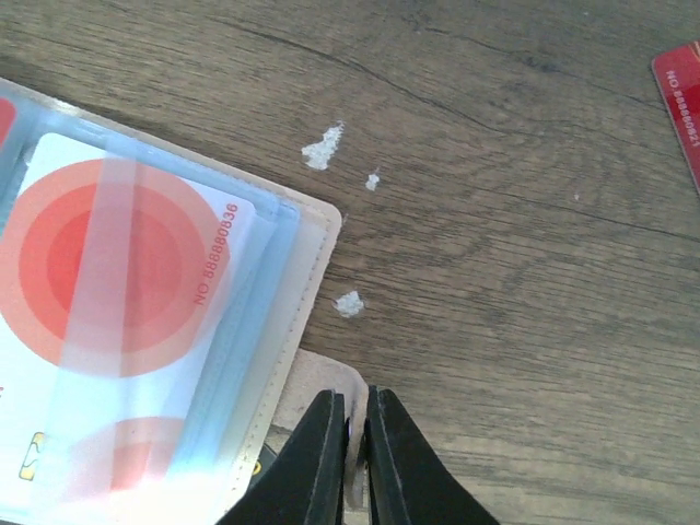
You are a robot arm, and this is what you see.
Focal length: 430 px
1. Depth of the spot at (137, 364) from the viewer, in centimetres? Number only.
10
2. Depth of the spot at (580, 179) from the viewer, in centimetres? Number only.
14
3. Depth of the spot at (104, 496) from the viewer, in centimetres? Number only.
10
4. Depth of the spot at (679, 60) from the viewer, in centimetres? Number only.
14
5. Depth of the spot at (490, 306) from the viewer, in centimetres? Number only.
13
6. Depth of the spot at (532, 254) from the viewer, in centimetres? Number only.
13
